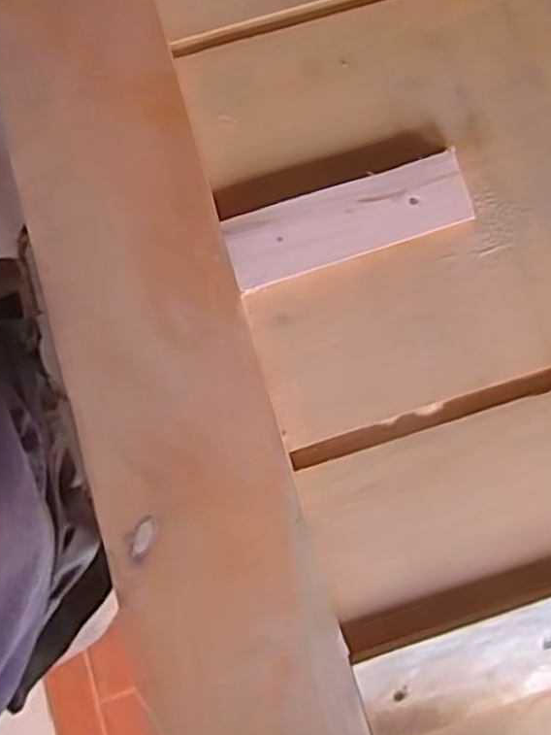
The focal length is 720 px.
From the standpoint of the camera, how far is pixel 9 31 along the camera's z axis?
1.380 feet

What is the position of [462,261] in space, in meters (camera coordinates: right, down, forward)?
(0.117, -0.068, 0.446)

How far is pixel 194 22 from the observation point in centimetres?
43.9

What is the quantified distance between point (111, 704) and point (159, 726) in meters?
1.025

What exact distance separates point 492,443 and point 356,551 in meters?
0.101

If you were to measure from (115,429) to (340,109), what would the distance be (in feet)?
0.782

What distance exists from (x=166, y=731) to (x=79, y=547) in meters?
0.204

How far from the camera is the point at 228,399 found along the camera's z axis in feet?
1.457

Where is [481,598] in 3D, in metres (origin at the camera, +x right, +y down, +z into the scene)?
(0.118, 0.123, 0.450)

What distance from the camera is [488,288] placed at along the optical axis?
449 millimetres

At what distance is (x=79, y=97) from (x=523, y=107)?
0.935 ft

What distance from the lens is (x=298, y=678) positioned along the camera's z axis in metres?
0.451

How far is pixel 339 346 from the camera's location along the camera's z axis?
45.2 centimetres

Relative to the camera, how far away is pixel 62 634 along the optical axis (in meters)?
0.508

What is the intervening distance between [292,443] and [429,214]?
0.161 metres

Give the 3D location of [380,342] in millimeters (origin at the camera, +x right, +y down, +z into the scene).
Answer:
(65, -19, 452)

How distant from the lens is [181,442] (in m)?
0.443

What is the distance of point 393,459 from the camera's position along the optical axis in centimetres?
45.4
